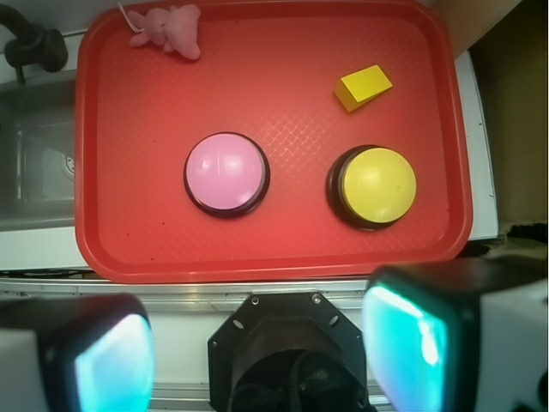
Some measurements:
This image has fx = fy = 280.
> distance camera the tray at (274, 258)
Use metres. Digits only.
0.31
> Distance of the point at (385, 13) from the lens (metres)? Digits only.
0.32
> How far is the point at (432, 35) from where the picture was taken (metres)? Digits only.
0.31
> is the camera less than 0.16 m away from the point at (363, 245)
Write 1 for yes and 0 for no.
0
> Is the separation between the point at (401, 36) and the camera under 0.2 m? Write 1 for yes and 0 for no.
0
> Please tell me the depth of the point at (235, 199) as seen from the camera. Use metres. Digits only.
0.29
> Checking: how far is the point at (196, 393) from the tray at (274, 258) (metres)? Digits only.
0.17
> How much distance separates the camera from the point at (509, 245) (metres)? Digits only.
0.31
